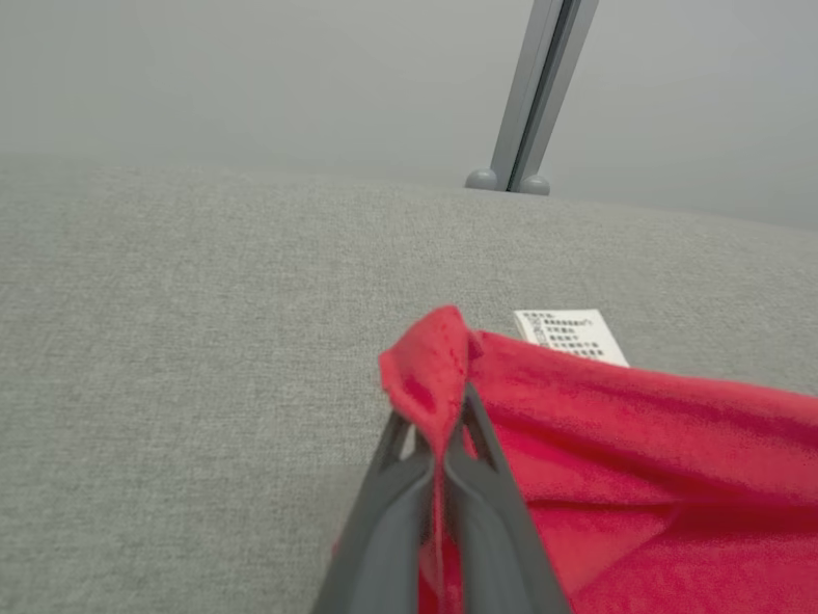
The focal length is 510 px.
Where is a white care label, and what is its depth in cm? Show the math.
Position in the image: (571, 335)
Endpoints: (514, 314), (616, 340)
Size in pixels = sqrt((616 - 514)**2 + (340 - 314)**2) = 105 px
Physical size ~ 4.9 cm
Distance = focal length * physical size / size in pixels = 510 * 4.9 / 105 = 23.8 cm
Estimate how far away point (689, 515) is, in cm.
17.2
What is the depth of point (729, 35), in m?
0.542
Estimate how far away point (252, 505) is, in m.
0.160
